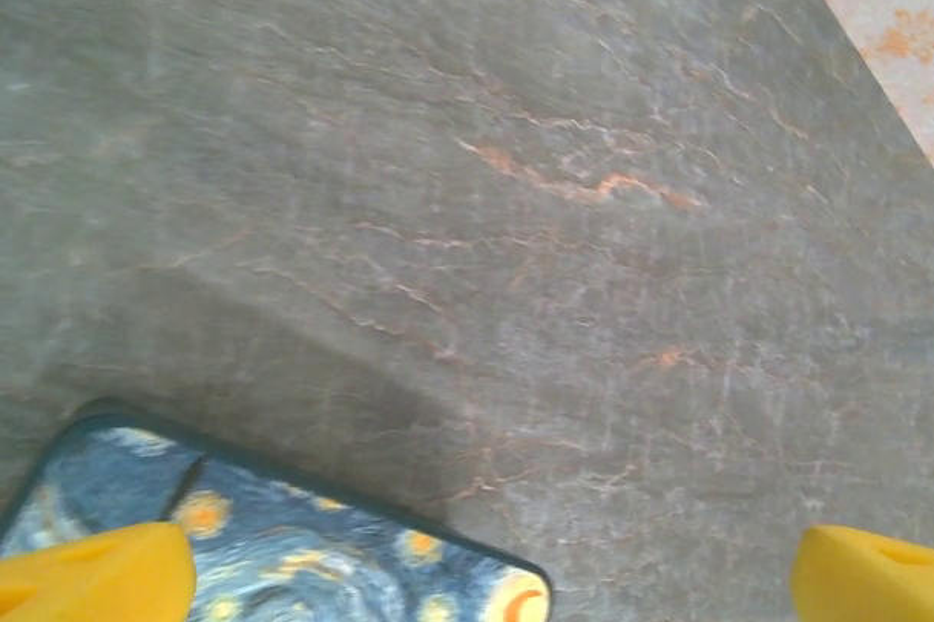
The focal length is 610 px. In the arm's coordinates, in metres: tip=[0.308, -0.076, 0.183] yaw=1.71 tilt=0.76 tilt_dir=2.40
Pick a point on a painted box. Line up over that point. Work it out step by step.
Painted box: at (307, 587)
Going straight down, the gripper lands at: (233, 425)
Offset right in the image: about 0.004 m
Offset up in the image: about -0.039 m
Image right, in the arm's axes = (cos(yaw), sin(yaw)) = (cos(1.71), sin(1.71)) = (-0.139, 0.990)
Image up, in the arm's axes = (-sin(yaw), cos(yaw)) = (-0.990, -0.139)
Move = offset right * image right + offset up * image up = 0.004 * (-0.139, 0.990) + (-0.039) * (-0.990, -0.139) = (0.038, 0.009) m
Goal = tip + move = (0.308, -0.076) + (0.038, 0.009) = (0.346, -0.067) m
Distance to move = sqrt(0.038^2 + 0.009^2) = 0.039 m
Lined up to begin with (within 0.02 m)? 0.039 >= 0.02, so no
